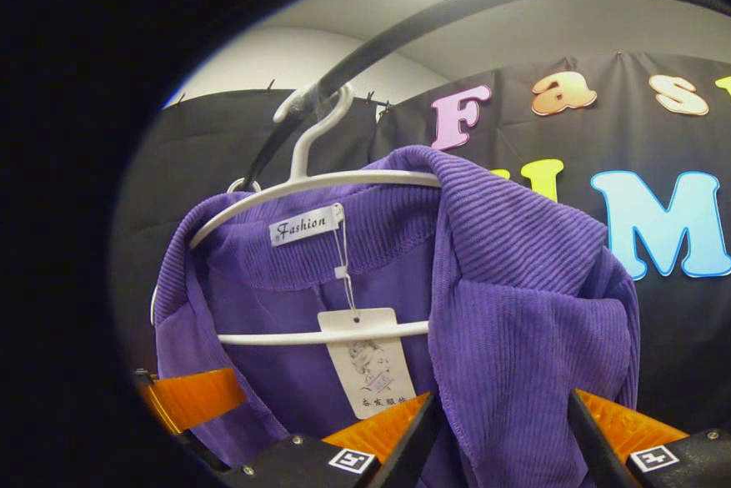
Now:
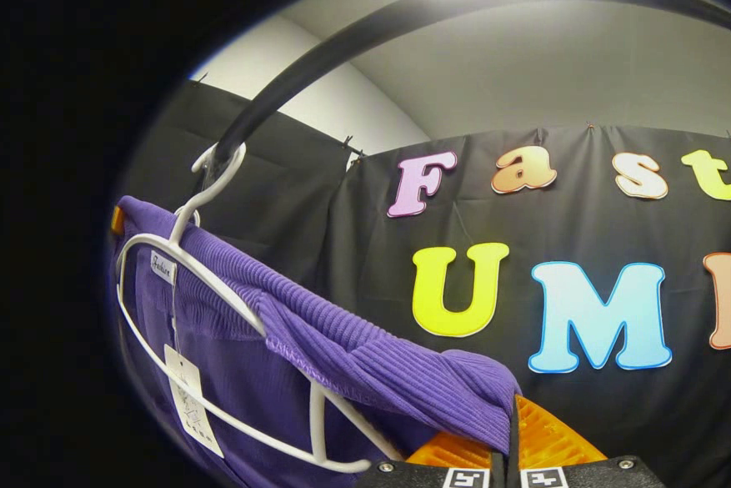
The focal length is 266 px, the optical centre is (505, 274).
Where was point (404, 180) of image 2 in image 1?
[441, 117]
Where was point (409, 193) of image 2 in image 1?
[449, 128]
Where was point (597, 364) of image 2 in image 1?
[664, 271]
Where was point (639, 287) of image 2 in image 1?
[697, 194]
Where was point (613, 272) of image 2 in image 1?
[670, 180]
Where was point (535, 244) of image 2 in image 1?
[588, 157]
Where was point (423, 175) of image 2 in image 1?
[459, 110]
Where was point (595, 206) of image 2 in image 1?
[641, 121]
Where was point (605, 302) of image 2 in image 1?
[666, 208]
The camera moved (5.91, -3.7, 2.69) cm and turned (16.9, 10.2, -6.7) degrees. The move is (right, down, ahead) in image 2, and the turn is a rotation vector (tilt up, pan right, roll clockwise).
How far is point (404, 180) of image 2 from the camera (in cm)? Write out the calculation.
Match in image 1: (441, 117)
Lens distortion: too large to triangulate
Estimated depth: about 101.7 cm
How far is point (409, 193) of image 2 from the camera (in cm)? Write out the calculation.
Match in image 1: (449, 128)
Lens distortion: too large to triangulate
Estimated depth: about 98.6 cm
